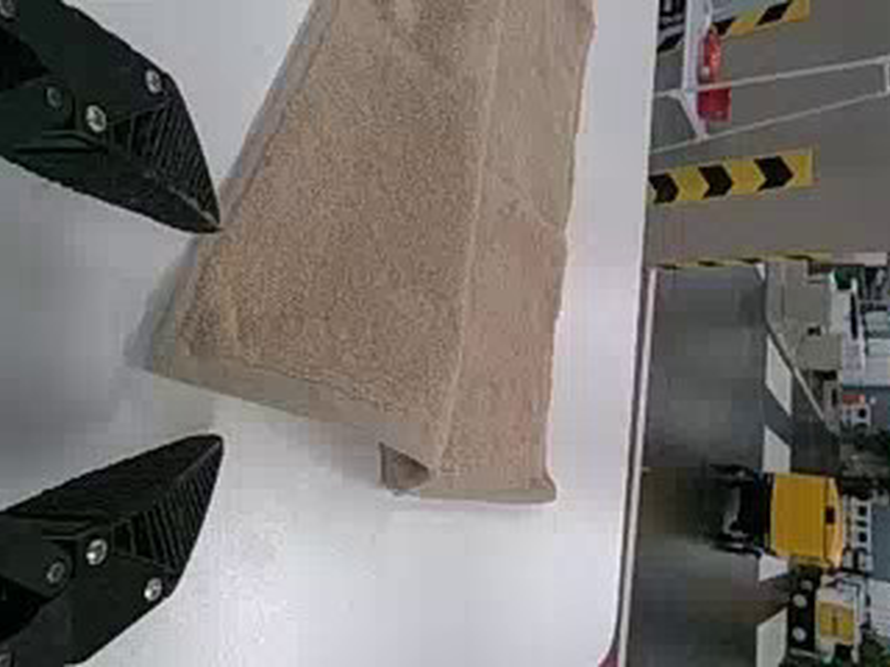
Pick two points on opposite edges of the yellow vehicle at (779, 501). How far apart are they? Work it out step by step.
Physical size ≈ 54.5 cm
Edge pixels: (772, 553), (783, 473)
Apparent size = √((783 - 772)² + (553 - 473)²) = 81 px
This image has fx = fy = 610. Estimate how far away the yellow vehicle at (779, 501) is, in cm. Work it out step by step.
Distance = focal length × physical size / apparent size = 610 × 54.5 / 81 = 410.4 cm
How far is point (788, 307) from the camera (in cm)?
632.7
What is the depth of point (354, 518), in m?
0.282
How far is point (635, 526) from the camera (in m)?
2.995
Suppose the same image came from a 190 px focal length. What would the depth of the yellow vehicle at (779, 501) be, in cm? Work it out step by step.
Distance = focal length × physical size / apparent size = 190 × 54.5 / 81 = 127.8 cm
